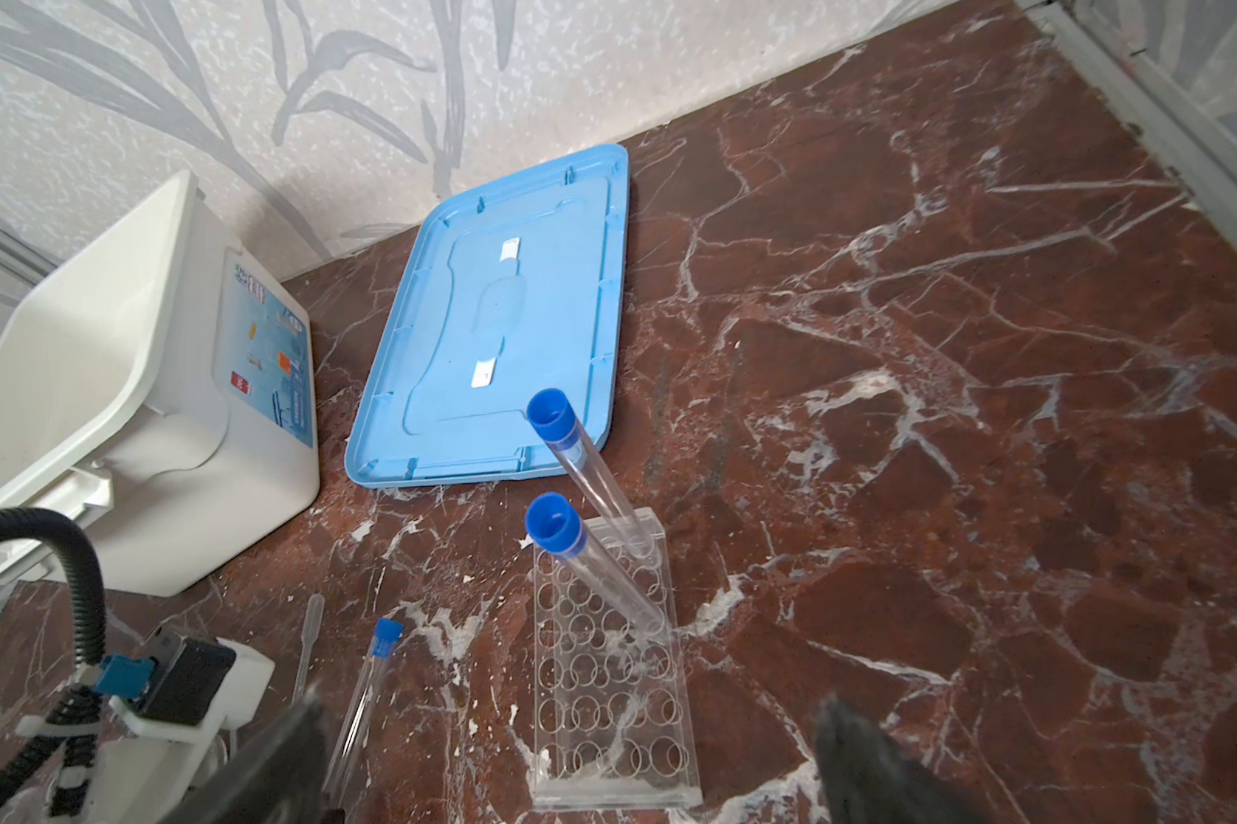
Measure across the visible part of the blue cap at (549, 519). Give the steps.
True size ≈ 2.1 cm
Endpoints: (533, 501), (579, 551)
Size in the image = √((579 - 533)² + (551 - 501)²) = 68 px
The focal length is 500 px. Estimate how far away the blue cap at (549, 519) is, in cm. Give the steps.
Depth = focal length · true size / size in the image = 500 · 2.1 / 68 = 15.4 cm
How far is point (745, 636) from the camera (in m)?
0.267
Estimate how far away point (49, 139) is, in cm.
57.5
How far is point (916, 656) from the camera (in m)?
0.235
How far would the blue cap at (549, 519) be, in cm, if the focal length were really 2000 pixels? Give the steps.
Depth = focal length · true size / size in the image = 2000 · 2.1 / 68 = 61.8 cm
